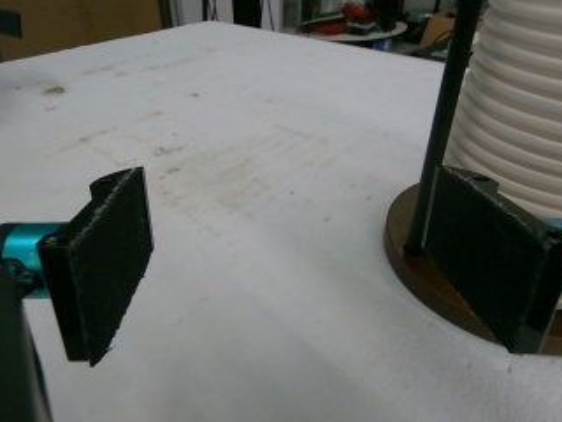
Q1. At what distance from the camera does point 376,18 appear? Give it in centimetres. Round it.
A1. 272

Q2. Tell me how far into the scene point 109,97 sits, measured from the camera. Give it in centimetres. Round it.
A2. 37

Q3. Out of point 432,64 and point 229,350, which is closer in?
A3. point 229,350

